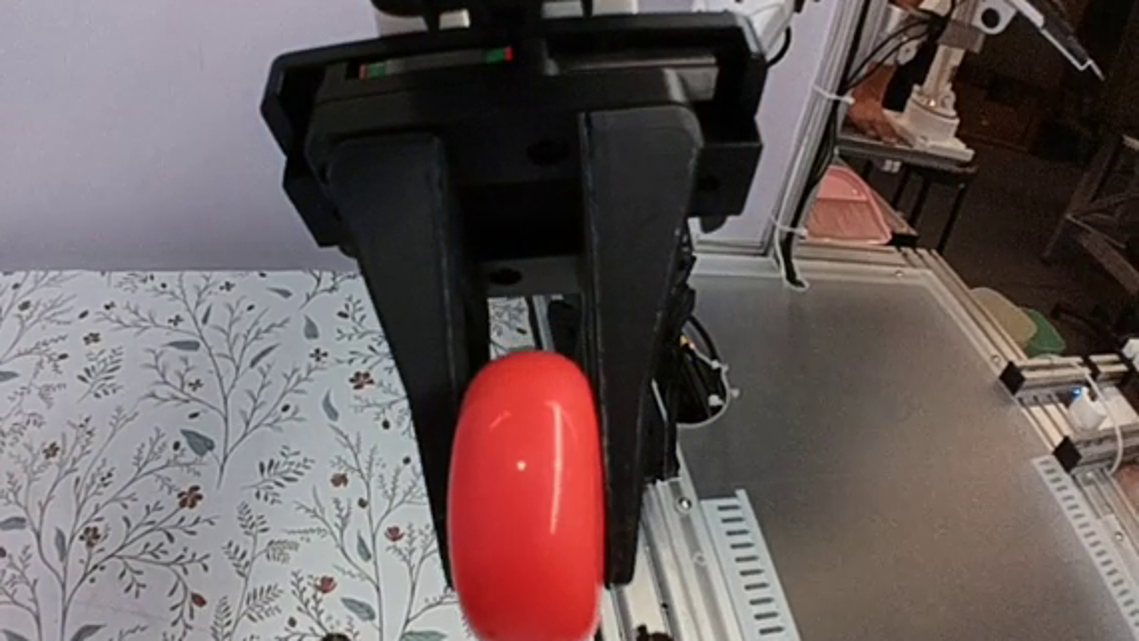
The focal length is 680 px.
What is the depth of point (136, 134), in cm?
57.5
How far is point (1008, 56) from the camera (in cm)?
316.3
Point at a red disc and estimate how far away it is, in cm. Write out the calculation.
Location: (527, 498)
Edge pixels: (447, 506), (603, 506)
Apparent size = 603 - 447 = 156 px
Actual size: about 2.1 cm
Distance from the camera = focal length * actual size / apparent size = 680 * 2.1 / 156 = 9.2 cm
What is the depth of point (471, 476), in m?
0.088
